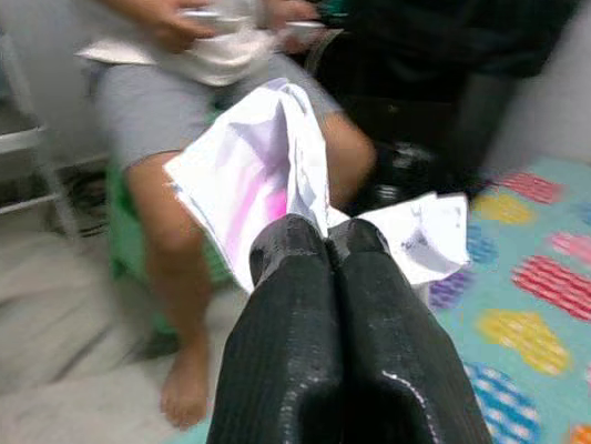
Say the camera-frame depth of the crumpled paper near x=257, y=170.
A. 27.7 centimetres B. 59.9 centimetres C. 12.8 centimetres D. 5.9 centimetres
C
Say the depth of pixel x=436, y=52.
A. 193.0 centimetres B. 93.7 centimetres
B
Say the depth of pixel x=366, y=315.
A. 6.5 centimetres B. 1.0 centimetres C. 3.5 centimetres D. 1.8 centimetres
A
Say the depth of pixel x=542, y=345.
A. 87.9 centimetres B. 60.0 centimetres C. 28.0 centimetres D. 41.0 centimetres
B
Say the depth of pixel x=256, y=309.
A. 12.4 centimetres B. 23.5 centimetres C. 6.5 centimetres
C
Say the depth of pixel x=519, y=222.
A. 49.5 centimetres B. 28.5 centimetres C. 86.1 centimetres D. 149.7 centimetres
C
